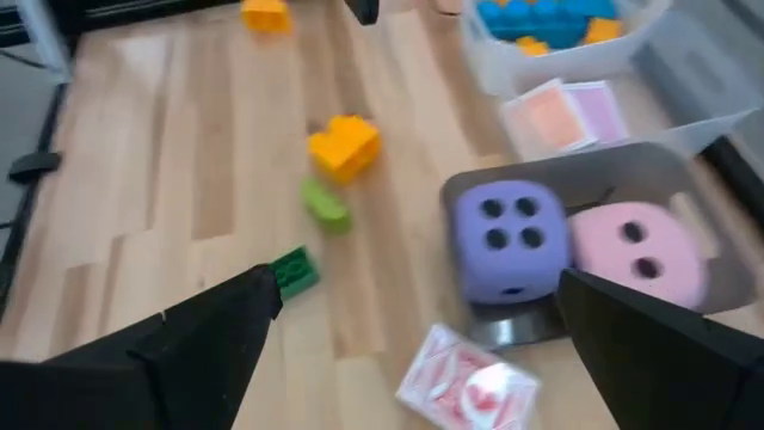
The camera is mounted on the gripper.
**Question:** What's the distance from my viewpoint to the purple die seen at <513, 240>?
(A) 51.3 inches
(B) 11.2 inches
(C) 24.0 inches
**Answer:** (B) 11.2 inches

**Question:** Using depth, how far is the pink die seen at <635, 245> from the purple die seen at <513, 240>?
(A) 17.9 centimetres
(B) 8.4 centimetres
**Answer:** (B) 8.4 centimetres

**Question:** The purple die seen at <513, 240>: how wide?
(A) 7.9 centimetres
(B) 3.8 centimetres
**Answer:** (A) 7.9 centimetres

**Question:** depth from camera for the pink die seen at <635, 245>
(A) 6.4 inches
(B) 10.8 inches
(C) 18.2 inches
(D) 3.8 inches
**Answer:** (B) 10.8 inches

